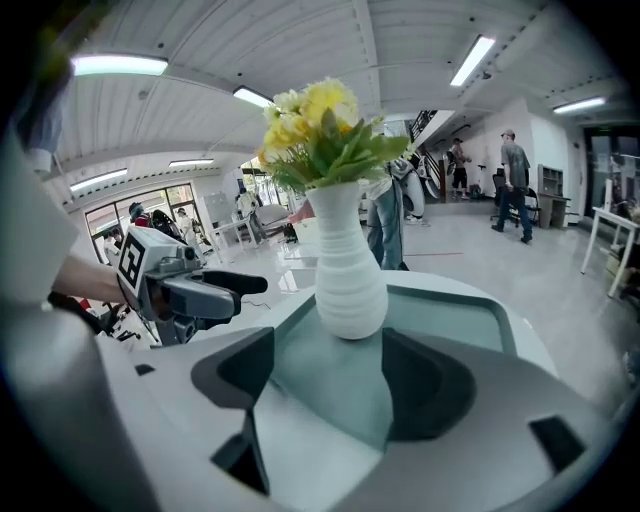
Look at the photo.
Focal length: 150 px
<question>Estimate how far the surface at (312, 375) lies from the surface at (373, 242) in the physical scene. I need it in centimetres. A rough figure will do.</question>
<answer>approx 144 centimetres</answer>
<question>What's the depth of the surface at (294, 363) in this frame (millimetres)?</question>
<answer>I'd estimate 185 millimetres.</answer>
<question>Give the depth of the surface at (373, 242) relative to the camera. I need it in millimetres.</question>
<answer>1482 millimetres from the camera.</answer>
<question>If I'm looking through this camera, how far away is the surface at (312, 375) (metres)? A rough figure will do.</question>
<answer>Around 0.16 metres.</answer>
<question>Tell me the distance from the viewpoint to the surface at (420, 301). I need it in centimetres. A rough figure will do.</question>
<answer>Roughly 24 centimetres from the viewpoint.</answer>
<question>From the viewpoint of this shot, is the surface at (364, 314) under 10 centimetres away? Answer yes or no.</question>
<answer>No.</answer>
